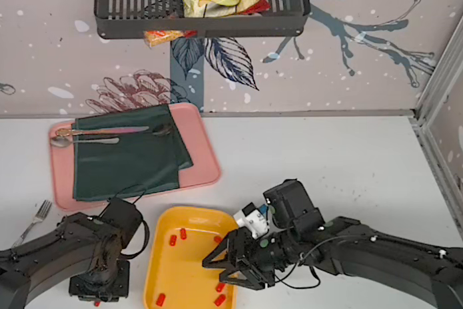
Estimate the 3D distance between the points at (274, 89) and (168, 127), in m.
0.290
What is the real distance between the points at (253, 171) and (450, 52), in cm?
54.0
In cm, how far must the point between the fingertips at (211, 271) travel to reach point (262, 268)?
10.8
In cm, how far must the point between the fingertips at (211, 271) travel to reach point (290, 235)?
19.7
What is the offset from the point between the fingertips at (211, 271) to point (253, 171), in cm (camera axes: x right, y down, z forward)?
11.8, -17.3, 24.1
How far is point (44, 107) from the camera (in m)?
1.259
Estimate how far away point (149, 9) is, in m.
1.073
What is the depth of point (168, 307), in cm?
90.9
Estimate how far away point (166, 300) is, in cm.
92.1
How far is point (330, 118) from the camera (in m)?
1.247
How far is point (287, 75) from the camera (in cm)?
121.6
